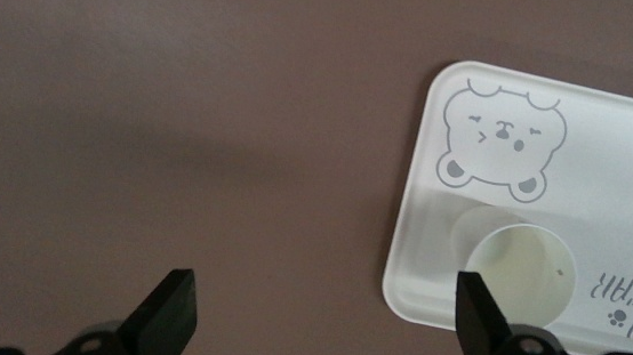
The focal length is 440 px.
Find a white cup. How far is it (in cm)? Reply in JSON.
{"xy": [526, 265], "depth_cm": 36.6}
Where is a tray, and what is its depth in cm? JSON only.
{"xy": [615, 178], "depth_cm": 36.7}
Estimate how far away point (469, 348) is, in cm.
13.2
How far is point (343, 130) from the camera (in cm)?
36.5
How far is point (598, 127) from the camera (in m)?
0.363
